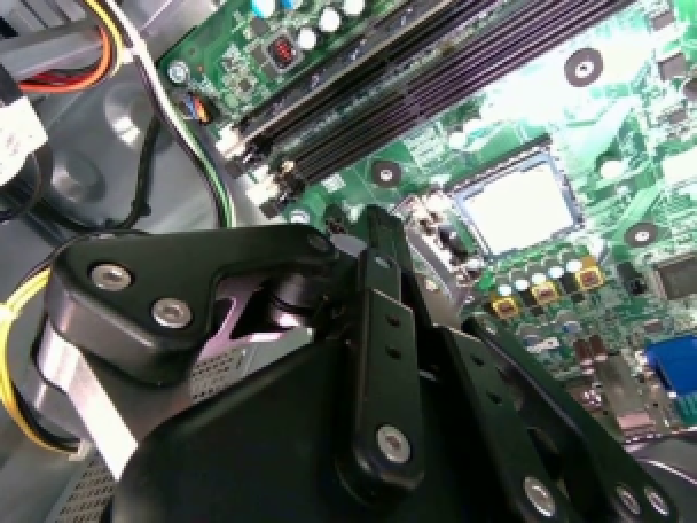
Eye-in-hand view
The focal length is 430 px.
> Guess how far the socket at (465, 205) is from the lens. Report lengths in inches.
The camera is 6.7 inches from the socket at (465, 205).
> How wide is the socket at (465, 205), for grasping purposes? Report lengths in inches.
Around 1.4 inches, I'd say.
